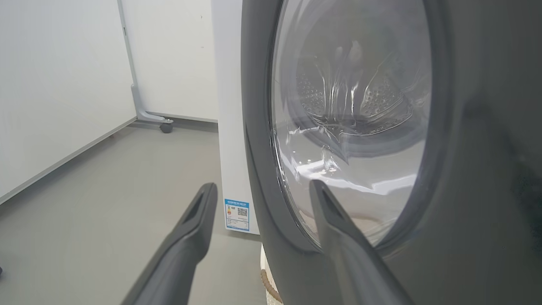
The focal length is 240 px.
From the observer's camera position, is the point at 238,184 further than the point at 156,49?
No

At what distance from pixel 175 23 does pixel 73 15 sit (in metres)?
0.367

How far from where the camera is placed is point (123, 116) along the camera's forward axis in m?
1.112

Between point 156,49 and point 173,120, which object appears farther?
point 173,120

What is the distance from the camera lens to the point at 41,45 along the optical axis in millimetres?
699

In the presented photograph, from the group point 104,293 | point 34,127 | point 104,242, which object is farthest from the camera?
point 34,127

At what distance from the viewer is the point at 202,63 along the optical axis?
1080mm

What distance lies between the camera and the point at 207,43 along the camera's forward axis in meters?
1.026

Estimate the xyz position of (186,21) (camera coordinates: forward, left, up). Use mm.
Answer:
(1000, 359, 556)

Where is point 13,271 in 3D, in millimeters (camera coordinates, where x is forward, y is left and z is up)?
(517, 633, -294)

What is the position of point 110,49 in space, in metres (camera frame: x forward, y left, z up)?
(0.981, 0.682, 0.441)

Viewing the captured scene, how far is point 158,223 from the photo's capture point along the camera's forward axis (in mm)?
696

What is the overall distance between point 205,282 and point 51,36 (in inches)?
35.74

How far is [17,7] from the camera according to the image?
0.614 metres

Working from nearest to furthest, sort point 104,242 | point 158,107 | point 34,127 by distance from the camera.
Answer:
point 104,242, point 34,127, point 158,107

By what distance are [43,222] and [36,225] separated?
0.061 ft

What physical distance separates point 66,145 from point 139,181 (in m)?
0.301

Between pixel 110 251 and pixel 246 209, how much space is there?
1.250ft

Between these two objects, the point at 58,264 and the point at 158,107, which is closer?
the point at 58,264

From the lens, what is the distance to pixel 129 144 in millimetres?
1097

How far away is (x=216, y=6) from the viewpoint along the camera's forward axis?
0.412 meters

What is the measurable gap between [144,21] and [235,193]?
924mm

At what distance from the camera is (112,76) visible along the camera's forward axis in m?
1.009
